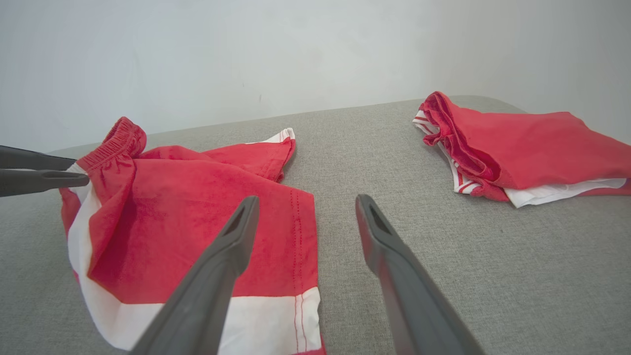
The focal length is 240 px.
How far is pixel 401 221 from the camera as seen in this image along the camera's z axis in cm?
20.9

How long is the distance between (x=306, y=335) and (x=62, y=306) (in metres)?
0.210

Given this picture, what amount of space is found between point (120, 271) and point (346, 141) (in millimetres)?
273

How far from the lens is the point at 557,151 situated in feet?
0.720

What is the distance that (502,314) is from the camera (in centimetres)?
15.0

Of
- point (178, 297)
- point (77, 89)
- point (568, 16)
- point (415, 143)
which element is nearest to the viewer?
point (178, 297)

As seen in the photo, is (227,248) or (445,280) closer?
(227,248)

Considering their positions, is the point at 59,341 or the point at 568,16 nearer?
the point at 59,341

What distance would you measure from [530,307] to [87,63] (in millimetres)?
889

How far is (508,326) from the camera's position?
0.473 ft

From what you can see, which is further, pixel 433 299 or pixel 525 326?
pixel 525 326

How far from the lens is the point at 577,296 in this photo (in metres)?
0.150

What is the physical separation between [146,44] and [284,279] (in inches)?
25.68

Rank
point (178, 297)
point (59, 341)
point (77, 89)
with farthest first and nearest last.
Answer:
point (77, 89) > point (59, 341) > point (178, 297)

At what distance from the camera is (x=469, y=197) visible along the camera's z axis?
0.219 metres

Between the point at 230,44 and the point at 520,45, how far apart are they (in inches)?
25.82

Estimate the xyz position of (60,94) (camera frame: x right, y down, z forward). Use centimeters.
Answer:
(-66.8, -26.4, 59.2)

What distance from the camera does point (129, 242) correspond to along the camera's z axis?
0.653 ft

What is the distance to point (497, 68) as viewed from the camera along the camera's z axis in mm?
554

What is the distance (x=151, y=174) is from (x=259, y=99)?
1.451ft

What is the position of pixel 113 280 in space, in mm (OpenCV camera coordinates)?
(-162, 67, 186)

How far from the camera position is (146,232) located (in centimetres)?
20.2

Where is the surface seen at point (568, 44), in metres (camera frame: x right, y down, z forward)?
(0.582, -0.350, 0.517)
